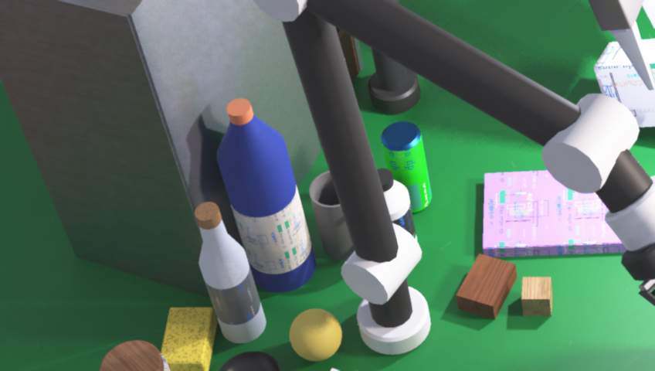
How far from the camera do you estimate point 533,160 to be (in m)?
2.37

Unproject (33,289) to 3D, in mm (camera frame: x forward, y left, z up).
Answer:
(2361, 405, -143)

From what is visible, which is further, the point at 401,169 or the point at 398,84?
the point at 398,84

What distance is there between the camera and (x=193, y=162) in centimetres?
211.9

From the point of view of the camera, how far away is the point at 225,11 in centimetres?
209.9

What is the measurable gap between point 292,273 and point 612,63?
511 mm

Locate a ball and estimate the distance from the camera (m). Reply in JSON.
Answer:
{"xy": [315, 335], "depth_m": 2.155}

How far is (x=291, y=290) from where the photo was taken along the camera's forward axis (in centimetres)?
228.5

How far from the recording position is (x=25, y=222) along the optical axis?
244.8cm

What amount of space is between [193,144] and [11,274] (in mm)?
429

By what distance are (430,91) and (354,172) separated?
21.59 inches

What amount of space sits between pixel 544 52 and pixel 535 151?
0.643ft

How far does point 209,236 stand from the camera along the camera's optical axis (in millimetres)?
2103

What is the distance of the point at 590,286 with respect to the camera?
2.21 m

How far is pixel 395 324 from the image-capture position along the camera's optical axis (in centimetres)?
216.9

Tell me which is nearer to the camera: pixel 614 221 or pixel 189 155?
pixel 614 221

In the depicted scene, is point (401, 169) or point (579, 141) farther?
point (401, 169)

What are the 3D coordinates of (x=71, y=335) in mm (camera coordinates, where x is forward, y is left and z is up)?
(2296, 343, -200)

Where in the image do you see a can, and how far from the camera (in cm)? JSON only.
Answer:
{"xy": [408, 161], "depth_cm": 226.1}
